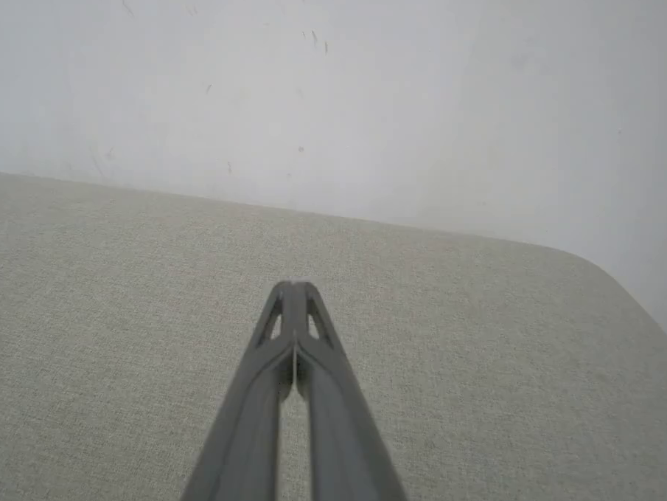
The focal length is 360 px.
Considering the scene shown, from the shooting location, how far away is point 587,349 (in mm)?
347

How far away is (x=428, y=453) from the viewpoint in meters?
0.240

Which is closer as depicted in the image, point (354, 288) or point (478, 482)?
point (478, 482)

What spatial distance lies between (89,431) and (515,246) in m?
0.499

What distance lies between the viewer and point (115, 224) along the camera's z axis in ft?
1.296

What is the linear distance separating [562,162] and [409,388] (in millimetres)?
493

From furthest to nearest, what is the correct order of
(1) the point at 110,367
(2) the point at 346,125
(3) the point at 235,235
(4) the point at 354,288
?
(2) the point at 346,125, (3) the point at 235,235, (4) the point at 354,288, (1) the point at 110,367

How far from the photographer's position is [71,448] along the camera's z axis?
0.204 m

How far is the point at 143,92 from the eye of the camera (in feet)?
1.853

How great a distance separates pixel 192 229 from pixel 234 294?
132 millimetres

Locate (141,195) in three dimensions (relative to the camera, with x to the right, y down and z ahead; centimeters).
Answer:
(-26.8, -7.7, 48.2)

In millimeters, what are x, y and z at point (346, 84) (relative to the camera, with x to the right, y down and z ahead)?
(18, -248, 542)

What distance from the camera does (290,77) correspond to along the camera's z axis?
0.541 meters

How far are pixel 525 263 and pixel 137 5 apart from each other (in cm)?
64.3

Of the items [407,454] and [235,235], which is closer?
[407,454]

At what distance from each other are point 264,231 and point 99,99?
42.3cm

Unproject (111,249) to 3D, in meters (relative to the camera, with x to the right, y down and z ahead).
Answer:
(-0.226, -0.001, 0.349)

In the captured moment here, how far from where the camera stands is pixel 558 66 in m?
0.514

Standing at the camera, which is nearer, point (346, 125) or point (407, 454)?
point (407, 454)

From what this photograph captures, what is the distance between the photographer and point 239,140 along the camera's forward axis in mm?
602

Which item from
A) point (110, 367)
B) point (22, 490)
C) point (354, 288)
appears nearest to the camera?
point (22, 490)

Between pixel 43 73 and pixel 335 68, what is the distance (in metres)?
0.495

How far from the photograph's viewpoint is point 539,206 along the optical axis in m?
0.633
